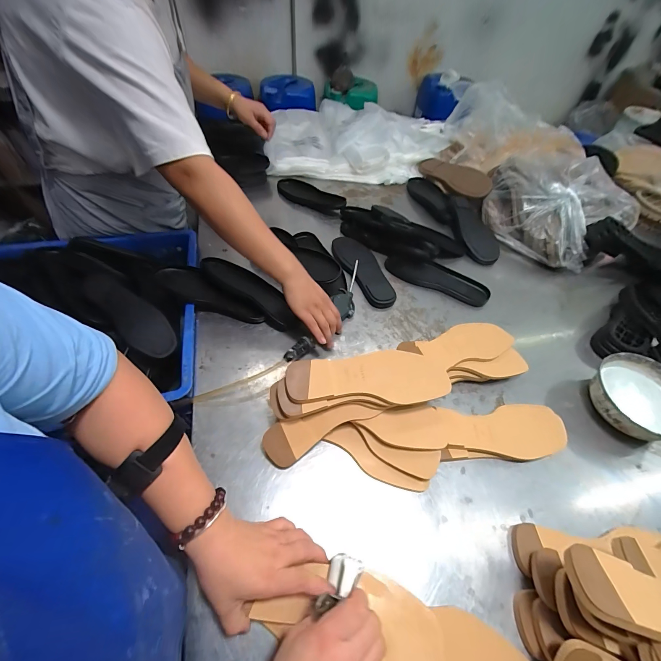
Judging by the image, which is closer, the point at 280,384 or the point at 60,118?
the point at 280,384

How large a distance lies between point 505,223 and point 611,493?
623 mm

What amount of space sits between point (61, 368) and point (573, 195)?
99.7 centimetres

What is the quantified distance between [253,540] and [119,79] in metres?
0.64

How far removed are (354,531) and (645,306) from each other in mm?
752

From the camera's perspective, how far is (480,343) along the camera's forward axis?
56.8 centimetres

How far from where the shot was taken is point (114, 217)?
71.0 cm

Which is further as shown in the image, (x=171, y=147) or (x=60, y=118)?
(x=60, y=118)

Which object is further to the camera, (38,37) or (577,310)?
(577,310)

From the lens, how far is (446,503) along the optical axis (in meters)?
0.45

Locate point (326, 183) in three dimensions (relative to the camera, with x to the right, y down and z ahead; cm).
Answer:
(-1.2, -50.9, 107.4)

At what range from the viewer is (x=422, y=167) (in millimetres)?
1074

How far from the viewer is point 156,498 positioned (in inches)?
12.36

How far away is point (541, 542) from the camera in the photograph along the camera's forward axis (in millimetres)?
405

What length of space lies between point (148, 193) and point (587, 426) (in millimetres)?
1025

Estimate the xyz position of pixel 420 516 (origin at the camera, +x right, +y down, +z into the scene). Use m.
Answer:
(0.128, 0.264, 0.439)

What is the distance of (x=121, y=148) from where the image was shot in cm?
54.0

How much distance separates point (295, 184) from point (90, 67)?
0.62m

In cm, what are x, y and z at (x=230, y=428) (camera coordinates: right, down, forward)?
(-16.1, 15.9, 49.8)

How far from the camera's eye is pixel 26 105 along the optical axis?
52.8cm

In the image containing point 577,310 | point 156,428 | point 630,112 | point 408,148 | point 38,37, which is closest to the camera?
point 156,428

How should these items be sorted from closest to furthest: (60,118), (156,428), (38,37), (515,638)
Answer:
1. (156,428)
2. (515,638)
3. (38,37)
4. (60,118)

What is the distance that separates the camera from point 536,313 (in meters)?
0.69
